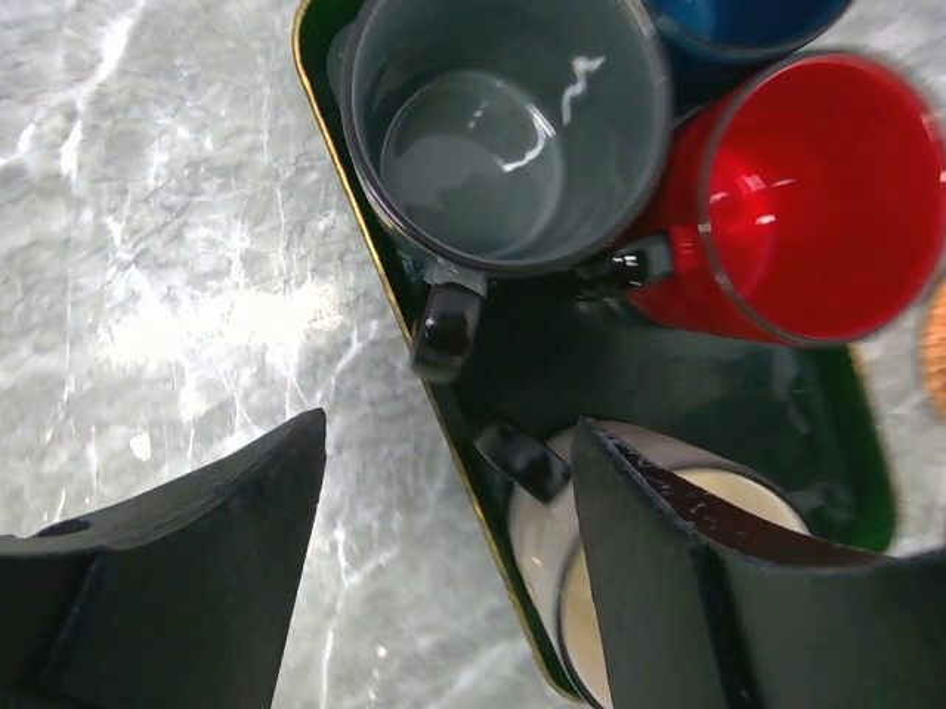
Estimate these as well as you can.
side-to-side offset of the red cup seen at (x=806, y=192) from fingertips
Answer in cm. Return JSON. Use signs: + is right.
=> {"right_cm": 13.2}
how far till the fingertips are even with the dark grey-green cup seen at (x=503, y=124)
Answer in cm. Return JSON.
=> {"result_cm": 13.5}
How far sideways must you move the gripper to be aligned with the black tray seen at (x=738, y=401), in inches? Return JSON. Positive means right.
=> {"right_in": 5.1}
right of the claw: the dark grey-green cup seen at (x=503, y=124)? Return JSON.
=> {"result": true}
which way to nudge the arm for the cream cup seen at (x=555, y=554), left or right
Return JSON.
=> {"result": "right"}
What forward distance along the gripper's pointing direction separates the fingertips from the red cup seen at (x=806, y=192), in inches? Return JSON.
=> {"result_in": 4.2}
